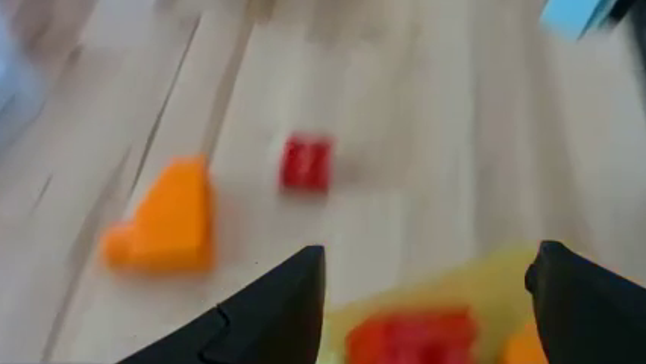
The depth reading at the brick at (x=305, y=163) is 12 in.
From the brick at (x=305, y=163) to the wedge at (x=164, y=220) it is 4 in.
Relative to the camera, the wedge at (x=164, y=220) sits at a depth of 11 in.
